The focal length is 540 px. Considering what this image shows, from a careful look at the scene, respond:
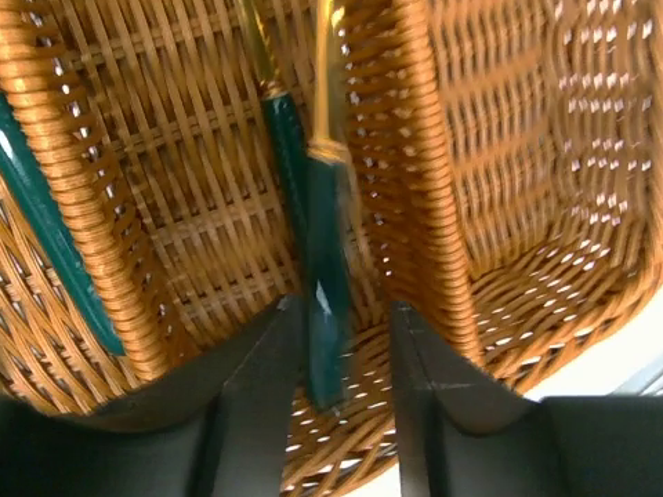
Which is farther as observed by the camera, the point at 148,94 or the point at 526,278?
the point at 526,278

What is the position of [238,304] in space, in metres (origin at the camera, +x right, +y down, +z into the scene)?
(-0.033, 0.020, 0.197)

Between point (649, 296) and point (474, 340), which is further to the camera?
point (649, 296)

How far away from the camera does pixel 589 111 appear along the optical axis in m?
0.205

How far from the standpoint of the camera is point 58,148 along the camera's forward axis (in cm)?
11.2

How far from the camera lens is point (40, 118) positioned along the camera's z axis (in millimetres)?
109

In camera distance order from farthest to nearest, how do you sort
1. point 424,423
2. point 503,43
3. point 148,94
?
1. point 503,43
2. point 148,94
3. point 424,423

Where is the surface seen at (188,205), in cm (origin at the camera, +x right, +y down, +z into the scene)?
(-4.6, -1.4, 18.0)

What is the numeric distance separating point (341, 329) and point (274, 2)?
101 millimetres

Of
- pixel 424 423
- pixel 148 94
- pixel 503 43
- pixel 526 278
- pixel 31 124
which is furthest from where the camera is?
pixel 526 278

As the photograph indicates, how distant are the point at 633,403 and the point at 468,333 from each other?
136 mm

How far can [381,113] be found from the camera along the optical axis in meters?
0.165

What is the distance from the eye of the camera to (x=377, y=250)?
7.89 inches

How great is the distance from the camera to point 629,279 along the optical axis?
0.203 meters

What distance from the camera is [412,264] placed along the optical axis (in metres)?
0.179

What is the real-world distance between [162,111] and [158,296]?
0.181 ft

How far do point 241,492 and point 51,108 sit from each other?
0.082 metres

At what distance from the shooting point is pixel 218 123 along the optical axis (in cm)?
17.2

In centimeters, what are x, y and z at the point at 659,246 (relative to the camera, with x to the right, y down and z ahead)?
(12.4, -0.1, 19.7)

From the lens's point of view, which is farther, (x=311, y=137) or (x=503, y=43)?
(x=503, y=43)

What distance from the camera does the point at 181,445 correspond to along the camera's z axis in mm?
67

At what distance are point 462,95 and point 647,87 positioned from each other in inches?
2.51

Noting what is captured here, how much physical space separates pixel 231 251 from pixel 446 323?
77 mm
